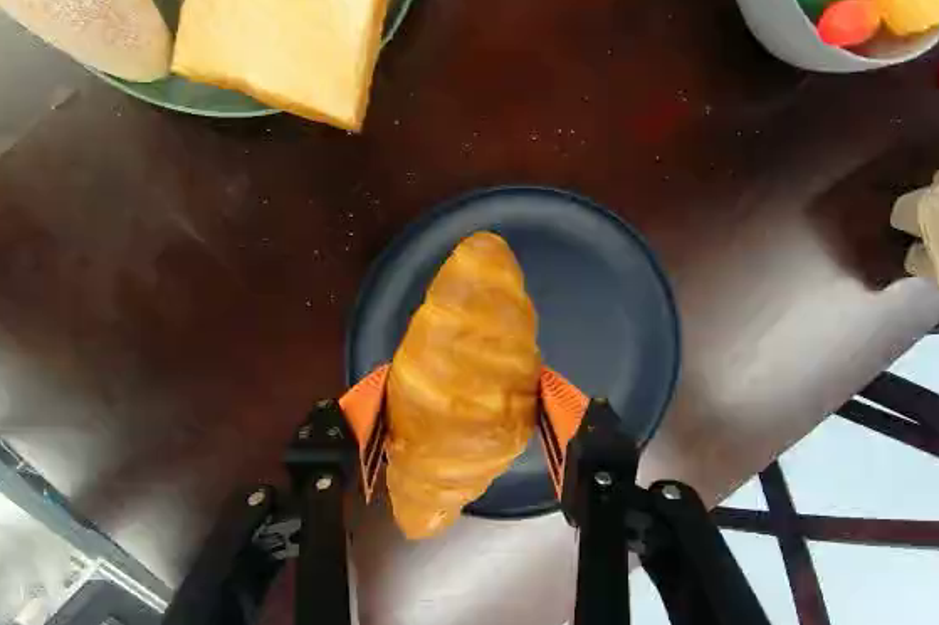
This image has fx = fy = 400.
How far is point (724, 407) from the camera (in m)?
0.348
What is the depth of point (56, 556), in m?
0.487
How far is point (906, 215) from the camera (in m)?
0.320
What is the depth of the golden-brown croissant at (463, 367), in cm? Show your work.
Real size ≈ 11.3 cm
Edges: (463, 241), (463, 504)
Apparent size = 504 − 241 = 263 px
Depth = focal length × real size ÷ apparent size = 400 × 11.3 ÷ 263 = 17.2 cm
